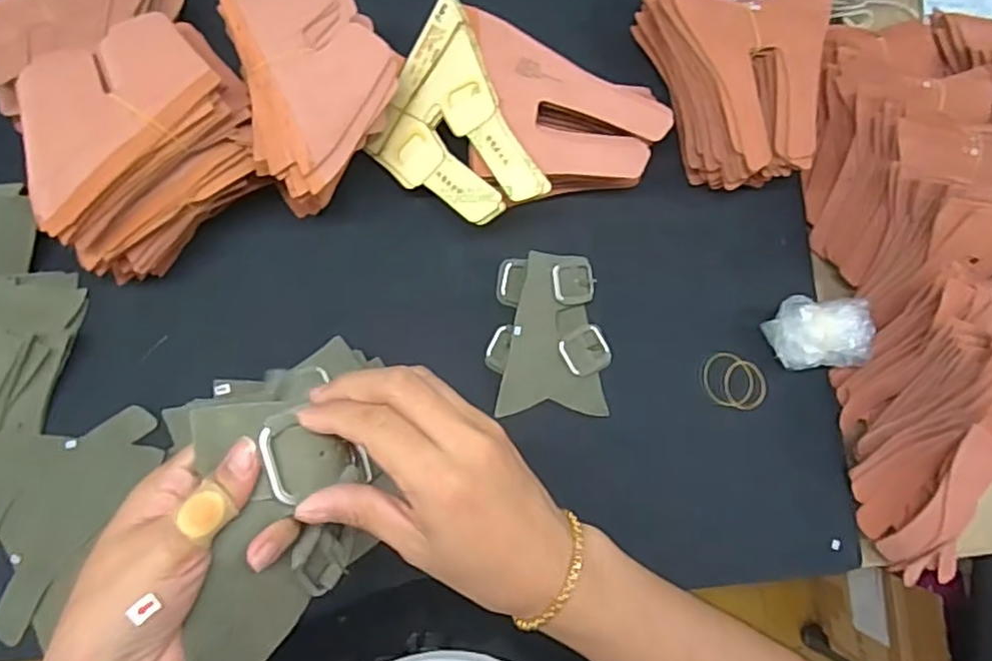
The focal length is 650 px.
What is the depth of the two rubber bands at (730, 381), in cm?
64.8
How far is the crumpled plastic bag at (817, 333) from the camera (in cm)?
62.7
